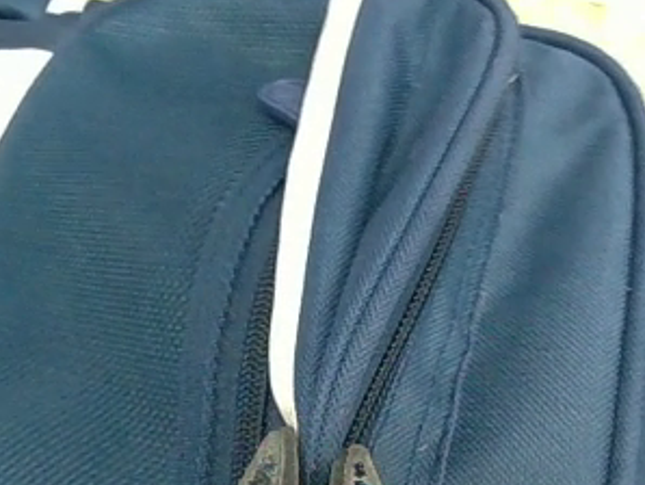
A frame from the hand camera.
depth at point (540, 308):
17.0 cm
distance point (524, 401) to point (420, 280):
3.1 cm
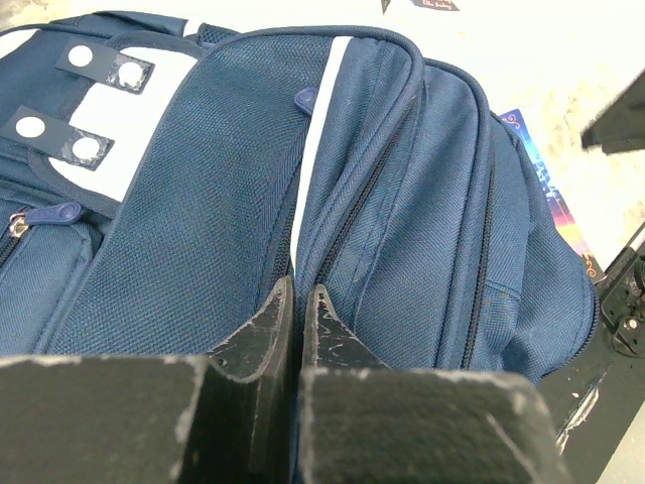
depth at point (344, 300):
14.5 cm
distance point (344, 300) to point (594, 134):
25.2 cm
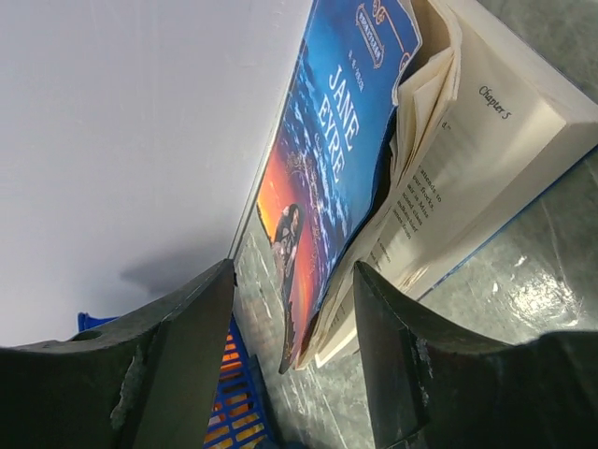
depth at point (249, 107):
31.3 cm
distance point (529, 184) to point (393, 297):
6.1 cm
